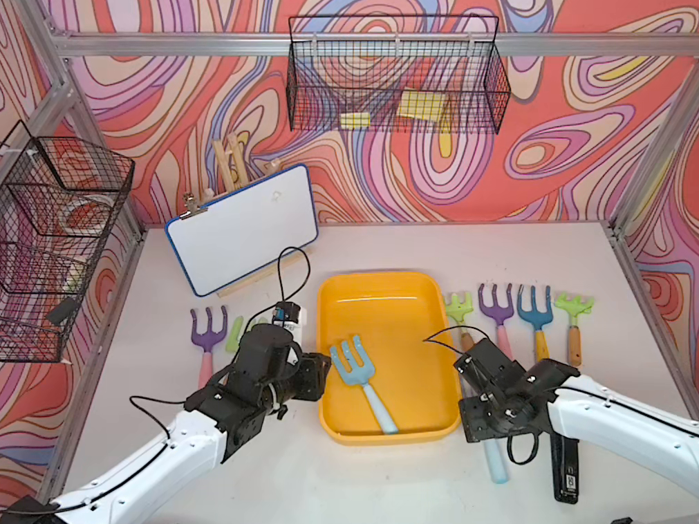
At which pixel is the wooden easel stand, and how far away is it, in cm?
(229, 169), 92.8 cm
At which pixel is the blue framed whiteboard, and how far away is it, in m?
(225, 240), 0.933 m
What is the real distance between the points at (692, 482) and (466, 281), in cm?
68.2
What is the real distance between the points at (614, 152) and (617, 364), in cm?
46.6
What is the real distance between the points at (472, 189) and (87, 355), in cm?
92.5
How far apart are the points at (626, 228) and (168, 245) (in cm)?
106.4
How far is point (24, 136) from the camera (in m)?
0.83
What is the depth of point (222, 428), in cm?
57.4
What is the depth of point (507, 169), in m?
1.16
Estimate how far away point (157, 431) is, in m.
0.55
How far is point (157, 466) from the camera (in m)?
0.51
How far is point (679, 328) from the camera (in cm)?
105.0
